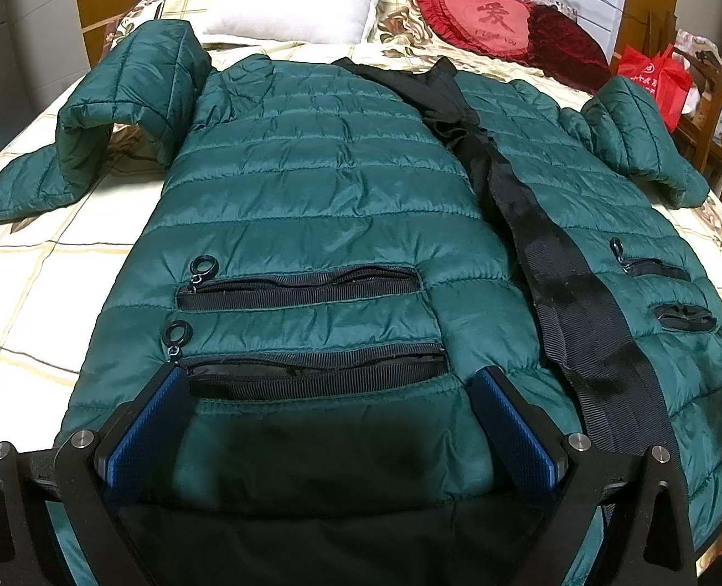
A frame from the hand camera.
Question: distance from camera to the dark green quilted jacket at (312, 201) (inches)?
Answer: It's roughly 7.2 in from the lens.

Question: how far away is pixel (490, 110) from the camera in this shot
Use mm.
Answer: Depth: 328 mm.

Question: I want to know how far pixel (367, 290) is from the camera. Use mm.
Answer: I'd estimate 149 mm.

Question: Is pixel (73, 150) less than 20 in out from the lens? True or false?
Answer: True

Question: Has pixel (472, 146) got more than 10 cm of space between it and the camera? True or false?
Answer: True

